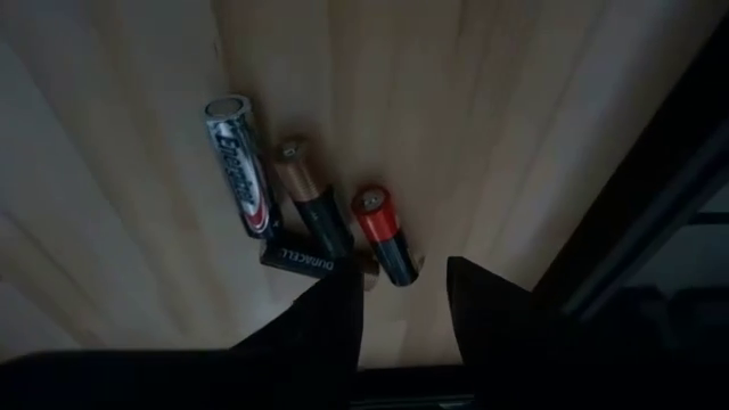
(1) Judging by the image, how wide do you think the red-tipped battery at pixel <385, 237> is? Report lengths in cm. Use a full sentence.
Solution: The true width of the red-tipped battery at pixel <385, 237> is 1.2 centimeters.
